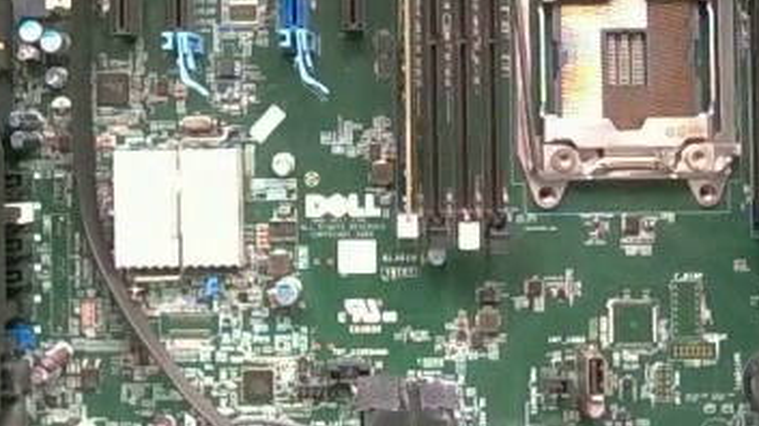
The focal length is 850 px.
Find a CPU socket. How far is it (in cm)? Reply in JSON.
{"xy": [624, 54], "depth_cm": 29.6}
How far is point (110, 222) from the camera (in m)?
0.304
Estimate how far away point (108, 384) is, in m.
0.304
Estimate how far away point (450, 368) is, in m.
0.299
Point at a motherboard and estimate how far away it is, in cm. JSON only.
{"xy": [452, 112], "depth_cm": 29.7}
